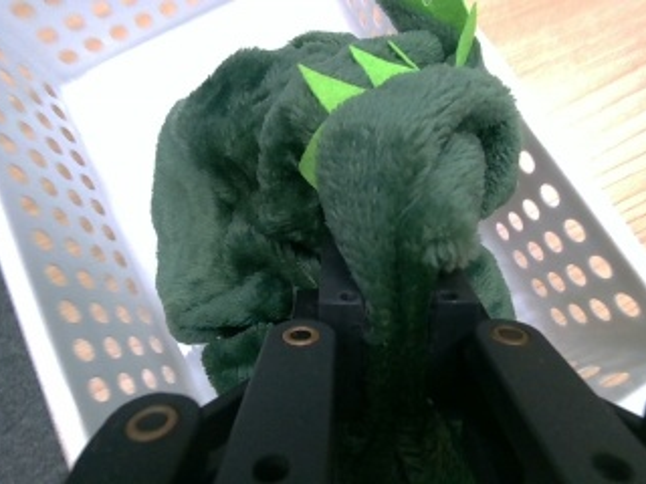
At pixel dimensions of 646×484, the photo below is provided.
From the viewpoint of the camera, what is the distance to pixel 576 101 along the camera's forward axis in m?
0.215

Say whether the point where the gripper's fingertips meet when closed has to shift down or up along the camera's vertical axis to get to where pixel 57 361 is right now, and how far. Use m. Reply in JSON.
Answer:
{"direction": "down", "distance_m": 0.029}

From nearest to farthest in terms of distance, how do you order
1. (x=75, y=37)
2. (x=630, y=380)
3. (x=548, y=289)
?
(x=630, y=380)
(x=548, y=289)
(x=75, y=37)

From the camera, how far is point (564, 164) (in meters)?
0.132

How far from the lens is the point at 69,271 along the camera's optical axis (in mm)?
159

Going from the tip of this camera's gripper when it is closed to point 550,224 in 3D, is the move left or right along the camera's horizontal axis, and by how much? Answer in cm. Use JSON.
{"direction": "right", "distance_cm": 6.7}

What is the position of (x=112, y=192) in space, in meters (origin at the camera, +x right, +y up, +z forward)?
(-0.105, 0.025, 0.219)

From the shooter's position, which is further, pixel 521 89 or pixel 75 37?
pixel 75 37

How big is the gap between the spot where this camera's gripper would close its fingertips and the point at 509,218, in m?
0.091

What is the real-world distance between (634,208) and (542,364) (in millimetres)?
180

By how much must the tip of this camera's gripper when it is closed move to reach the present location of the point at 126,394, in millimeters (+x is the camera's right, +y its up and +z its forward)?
(-82, -46, 40)

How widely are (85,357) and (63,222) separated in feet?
0.191

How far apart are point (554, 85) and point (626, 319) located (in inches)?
5.23

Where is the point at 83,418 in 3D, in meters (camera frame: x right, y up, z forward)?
(-0.070, -0.052, 0.129)

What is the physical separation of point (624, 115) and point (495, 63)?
12.8cm

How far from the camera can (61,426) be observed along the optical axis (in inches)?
4.97

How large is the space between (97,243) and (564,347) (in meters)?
0.200

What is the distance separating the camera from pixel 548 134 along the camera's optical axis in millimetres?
135

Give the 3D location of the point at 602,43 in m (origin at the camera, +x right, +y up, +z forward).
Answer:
(0.145, 0.103, 0.220)

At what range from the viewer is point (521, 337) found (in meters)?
0.073

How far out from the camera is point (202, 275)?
0.412ft

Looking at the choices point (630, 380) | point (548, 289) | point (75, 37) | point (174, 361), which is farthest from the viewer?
point (75, 37)

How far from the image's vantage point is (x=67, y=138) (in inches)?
8.35

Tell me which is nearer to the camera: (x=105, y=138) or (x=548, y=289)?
(x=548, y=289)

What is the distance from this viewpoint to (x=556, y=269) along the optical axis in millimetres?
162

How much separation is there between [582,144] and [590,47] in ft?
0.180

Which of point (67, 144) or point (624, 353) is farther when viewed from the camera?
point (67, 144)
